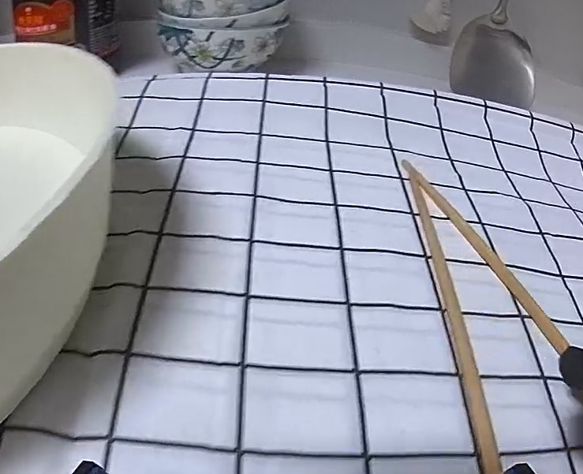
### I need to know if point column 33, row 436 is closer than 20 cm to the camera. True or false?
true

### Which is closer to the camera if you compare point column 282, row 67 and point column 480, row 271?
Of the two, point column 282, row 67 and point column 480, row 271, the one nearest the camera is point column 480, row 271.

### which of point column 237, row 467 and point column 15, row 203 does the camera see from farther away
When point column 237, row 467 and point column 15, row 203 are compared by camera distance, the farther is point column 15, row 203.

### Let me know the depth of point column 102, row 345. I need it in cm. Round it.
The camera depth at point column 102, row 345 is 18 cm.

